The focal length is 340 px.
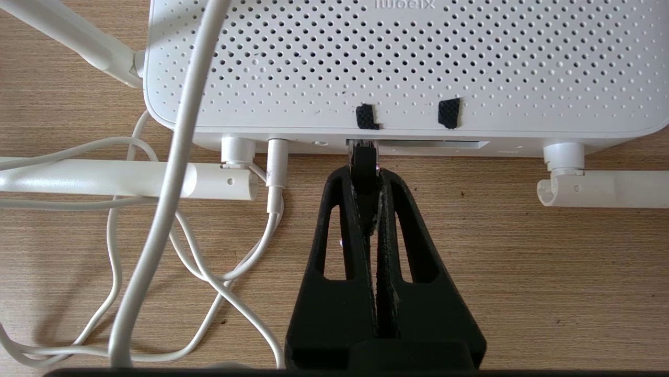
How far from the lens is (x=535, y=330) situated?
5.76 inches

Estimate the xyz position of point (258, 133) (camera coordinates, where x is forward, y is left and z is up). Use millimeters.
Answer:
(130, 29, 23)

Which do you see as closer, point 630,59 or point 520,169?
point 630,59

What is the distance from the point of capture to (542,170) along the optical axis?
0.500 ft

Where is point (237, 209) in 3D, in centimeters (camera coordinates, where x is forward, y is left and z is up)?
(15.7, 4.6, -0.7)

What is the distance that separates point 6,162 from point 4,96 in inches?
2.34

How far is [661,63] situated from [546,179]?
56mm

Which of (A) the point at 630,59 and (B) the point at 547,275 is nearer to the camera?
(A) the point at 630,59

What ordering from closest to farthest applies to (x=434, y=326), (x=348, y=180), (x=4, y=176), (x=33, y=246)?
(x=434, y=326) → (x=348, y=180) → (x=4, y=176) → (x=33, y=246)

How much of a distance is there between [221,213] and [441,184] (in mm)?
103

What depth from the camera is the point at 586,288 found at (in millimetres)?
147

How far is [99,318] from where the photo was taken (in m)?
0.152

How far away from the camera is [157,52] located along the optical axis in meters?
0.131

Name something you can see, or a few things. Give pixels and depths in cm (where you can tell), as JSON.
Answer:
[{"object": "router", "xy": [397, 63], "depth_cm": 12.5}, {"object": "ethernet cable", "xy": [364, 159]}]

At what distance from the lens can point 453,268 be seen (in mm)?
150

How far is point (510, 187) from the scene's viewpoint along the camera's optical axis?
0.152m

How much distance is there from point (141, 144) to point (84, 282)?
7.0 centimetres

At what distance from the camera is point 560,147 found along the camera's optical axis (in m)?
0.130
